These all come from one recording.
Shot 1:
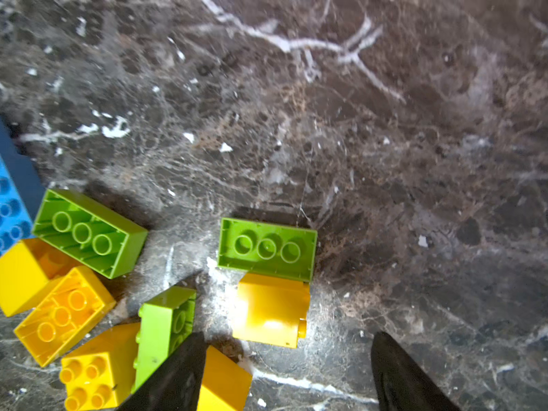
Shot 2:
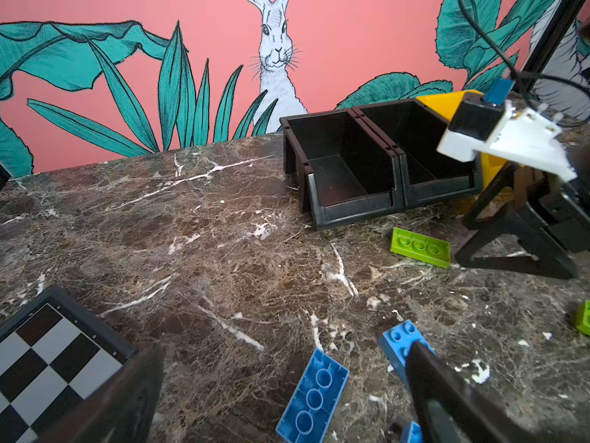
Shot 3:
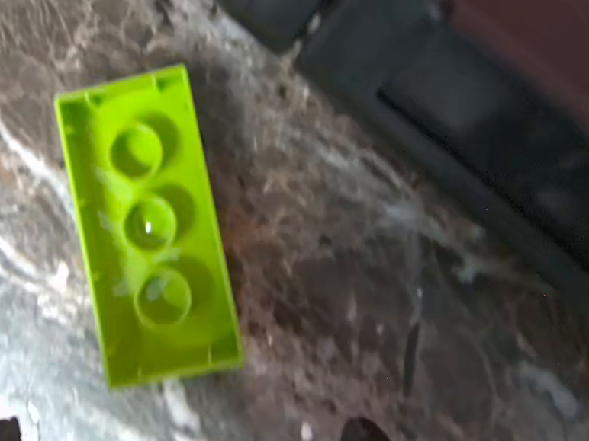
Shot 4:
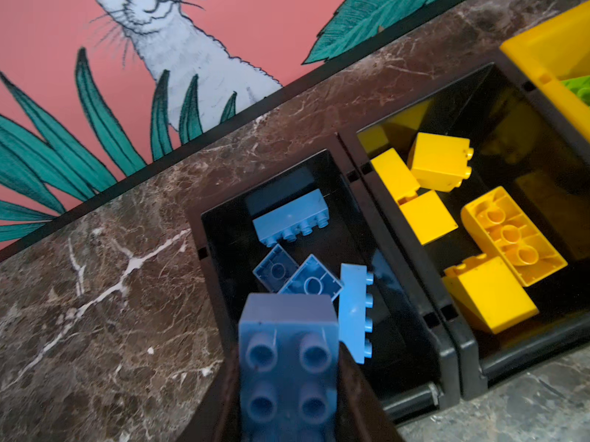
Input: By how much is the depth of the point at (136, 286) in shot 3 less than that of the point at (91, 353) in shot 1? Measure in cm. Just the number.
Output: 2.6
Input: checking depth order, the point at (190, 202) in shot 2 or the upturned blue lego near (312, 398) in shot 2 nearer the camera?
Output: upturned blue lego near (312, 398) in shot 2
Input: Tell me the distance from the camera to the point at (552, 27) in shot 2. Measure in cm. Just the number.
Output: 59.8
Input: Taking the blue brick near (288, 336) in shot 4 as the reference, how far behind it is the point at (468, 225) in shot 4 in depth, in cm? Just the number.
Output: 12.4
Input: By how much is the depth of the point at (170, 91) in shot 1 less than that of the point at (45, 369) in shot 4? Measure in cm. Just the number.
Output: 7.9
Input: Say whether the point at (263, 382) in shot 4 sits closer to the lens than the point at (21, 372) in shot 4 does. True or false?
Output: true
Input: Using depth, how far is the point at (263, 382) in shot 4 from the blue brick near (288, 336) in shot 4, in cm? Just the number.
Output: 1.6
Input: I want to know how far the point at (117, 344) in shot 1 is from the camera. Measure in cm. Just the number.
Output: 14.9
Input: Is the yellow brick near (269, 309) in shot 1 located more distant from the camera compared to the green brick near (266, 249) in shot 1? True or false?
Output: false
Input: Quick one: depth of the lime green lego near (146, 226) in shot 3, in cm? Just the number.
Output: 11.6
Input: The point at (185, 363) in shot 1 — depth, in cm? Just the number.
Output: 7.6
